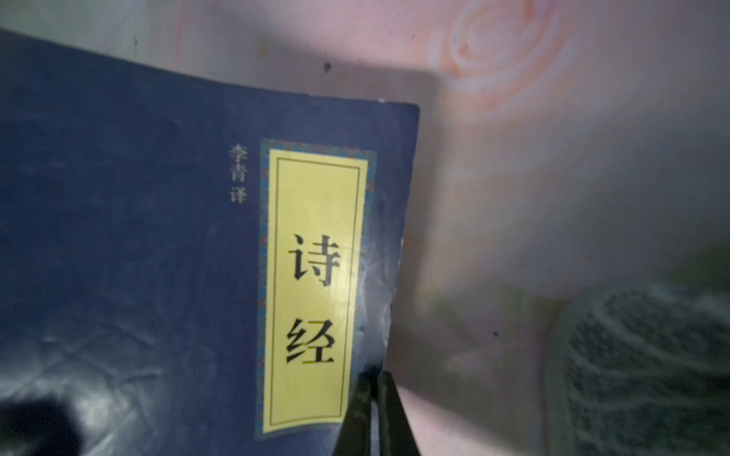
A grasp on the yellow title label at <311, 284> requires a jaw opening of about 2.7 centimeters.
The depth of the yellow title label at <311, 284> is 7.8 centimeters.
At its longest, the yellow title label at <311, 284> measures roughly 8.2 centimeters.
